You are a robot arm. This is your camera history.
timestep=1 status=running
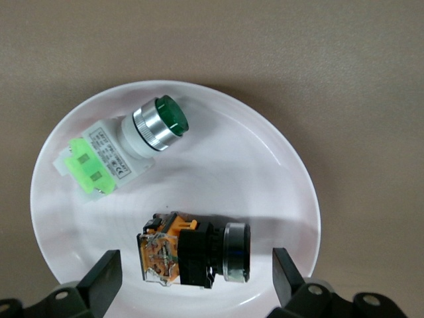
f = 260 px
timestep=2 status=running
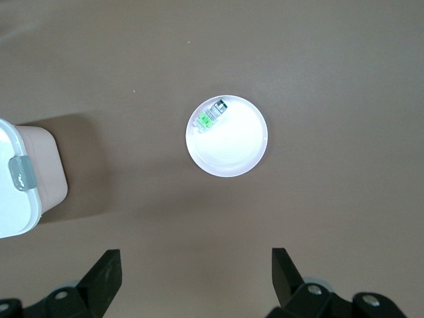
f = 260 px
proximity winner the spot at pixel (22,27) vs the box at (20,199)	the box at (20,199)
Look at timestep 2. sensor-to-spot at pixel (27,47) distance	60 centimetres
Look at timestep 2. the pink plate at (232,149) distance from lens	60 centimetres
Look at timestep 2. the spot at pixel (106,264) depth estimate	13 centimetres
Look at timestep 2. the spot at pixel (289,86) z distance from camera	57 centimetres
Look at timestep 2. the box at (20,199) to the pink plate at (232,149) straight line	44 centimetres
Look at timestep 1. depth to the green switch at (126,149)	14 centimetres
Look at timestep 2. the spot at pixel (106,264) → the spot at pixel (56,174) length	56 centimetres
